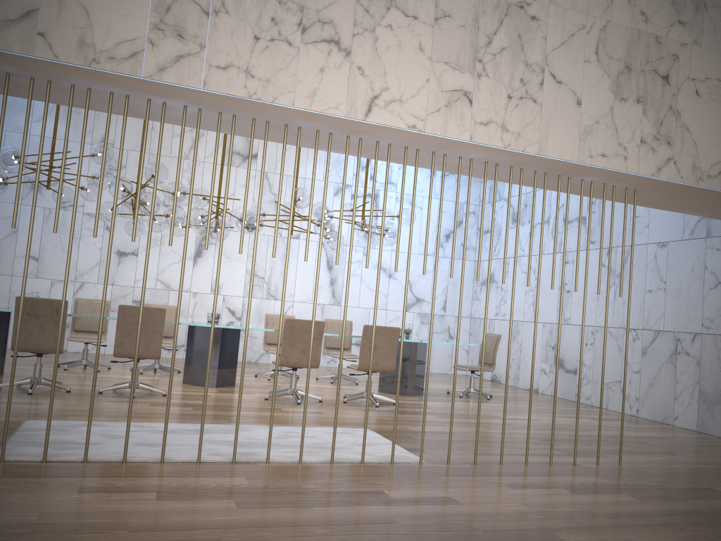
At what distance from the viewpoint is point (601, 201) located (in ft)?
33.2

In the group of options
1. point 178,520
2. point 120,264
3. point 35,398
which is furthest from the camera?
point 120,264

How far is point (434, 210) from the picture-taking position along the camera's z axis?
1353 cm

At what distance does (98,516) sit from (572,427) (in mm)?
5744

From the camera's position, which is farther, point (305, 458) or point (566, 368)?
point (566, 368)

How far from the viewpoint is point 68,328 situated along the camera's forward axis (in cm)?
1107

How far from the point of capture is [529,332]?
11612 mm

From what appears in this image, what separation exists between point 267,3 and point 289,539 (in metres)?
3.39

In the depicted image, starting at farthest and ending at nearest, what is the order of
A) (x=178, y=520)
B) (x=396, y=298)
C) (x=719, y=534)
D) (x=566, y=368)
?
(x=396, y=298)
(x=566, y=368)
(x=719, y=534)
(x=178, y=520)

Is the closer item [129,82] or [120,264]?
[129,82]

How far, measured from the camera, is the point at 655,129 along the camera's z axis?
17.6 feet

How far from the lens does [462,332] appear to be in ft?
44.8

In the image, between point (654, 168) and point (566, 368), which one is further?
point (566, 368)

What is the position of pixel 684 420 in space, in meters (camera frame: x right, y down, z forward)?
(4.24, 1.97, 8.19)

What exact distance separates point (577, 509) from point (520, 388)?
25.9 feet

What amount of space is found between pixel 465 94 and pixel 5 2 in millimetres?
3117

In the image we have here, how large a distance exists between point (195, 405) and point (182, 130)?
3.37 meters

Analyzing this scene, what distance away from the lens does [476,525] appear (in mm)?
3477

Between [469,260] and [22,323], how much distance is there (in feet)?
30.8

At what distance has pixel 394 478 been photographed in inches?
171

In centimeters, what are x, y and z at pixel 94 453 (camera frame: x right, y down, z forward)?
(-181, 124, 424)

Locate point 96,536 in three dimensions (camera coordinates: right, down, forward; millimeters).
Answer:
(-1209, 1215, 2855)

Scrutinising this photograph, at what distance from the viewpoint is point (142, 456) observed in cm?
425
